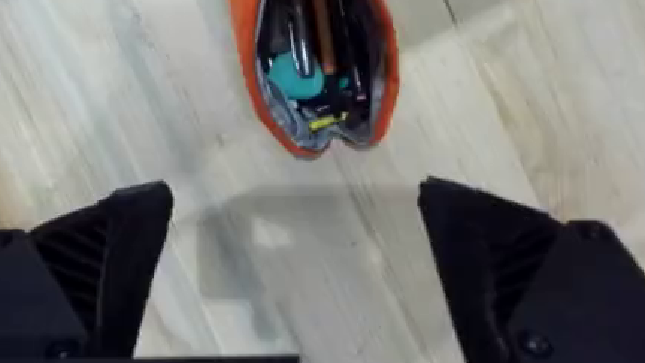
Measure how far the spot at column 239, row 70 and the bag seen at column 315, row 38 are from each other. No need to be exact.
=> Somewhere around 7 centimeters.
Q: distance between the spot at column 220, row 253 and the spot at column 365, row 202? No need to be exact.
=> Roughly 12 centimeters.
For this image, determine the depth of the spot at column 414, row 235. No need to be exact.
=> Roughly 45 centimeters from the viewpoint.
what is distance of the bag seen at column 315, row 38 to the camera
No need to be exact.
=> About 40 centimeters.
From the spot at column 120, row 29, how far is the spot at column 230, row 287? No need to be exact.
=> About 22 centimeters, straight-line.
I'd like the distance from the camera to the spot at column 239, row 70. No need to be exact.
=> 43 centimeters or so.
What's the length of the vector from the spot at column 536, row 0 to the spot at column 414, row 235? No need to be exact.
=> ~21 centimeters
